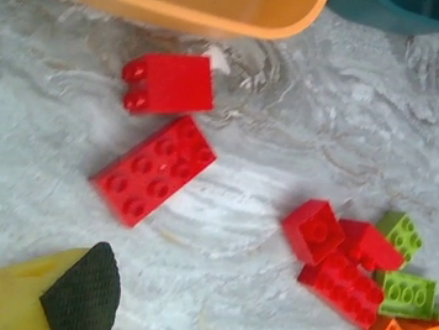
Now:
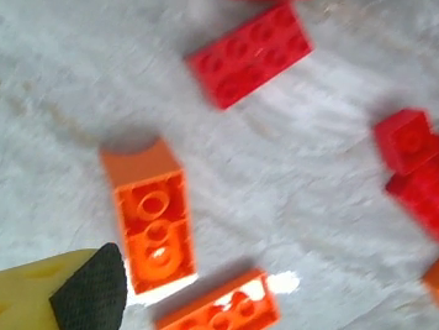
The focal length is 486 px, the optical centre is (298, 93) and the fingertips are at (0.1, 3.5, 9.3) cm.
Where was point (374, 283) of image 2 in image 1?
out of view
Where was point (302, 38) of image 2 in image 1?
[205, 148]
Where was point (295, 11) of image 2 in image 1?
[197, 122]
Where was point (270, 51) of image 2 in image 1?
[175, 163]
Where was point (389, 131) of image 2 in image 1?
[296, 224]
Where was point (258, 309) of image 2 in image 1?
out of view
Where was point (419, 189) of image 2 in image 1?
[330, 276]
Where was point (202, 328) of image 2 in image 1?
out of view
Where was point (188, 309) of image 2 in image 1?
out of view
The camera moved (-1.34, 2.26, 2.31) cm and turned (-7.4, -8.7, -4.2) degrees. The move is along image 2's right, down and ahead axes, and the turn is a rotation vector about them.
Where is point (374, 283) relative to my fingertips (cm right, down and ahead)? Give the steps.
In image 1: out of view, so can't triangulate
Depth ~ 32.3 cm
Right of the camera = (x - centre x) * depth / focal length = (374 - 298) * 32.3 / 486 = 5.1 cm
Down from the camera = (y - centre y) * depth / focal length = (283 - 93) * 32.3 / 486 = 12.6 cm
Offset = (right, down, depth) - fingertips = (5.1, 12.6, 32.3) - (0.1, 3.5, 9.3) = (5.0, 9.1, 23.0) cm
Between the fingers? no
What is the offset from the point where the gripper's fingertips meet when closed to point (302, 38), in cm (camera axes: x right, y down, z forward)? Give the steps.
In image 1: (205, 148)
Lens distortion: small
With the camera's turn undone = (205, 148) rotated by (7.4, 8.7, 4.2) degrees = (279, 80)
Shift in y = 80 - 38 = 42 px
Pixels from centre = 80 - 93 = -13 px
Depth = (focal length * move down - pixels from centre * move ahead) / shift = (486 * 2.26 - (-13) * 2.31) / 42 = (1098.36 - (-30.03)) / 42 = 1128.39 / 42 = 26.9 cm
Right of the camera = (x - centre x) * depth / focal length = (302 - 298) * 26.9 / 486 = 0.2 cm
Down from the camera = (y - centre y) * depth / focal length = (38 - 93) * 26.9 / 486 = -3.0 cm
Offset = (right, down, depth) - fingertips = (0.2, -3.0, 26.9) - (0.1, 3.5, 9.3) = (0.1, -6.5, 17.6) cm
Between the fingers? no
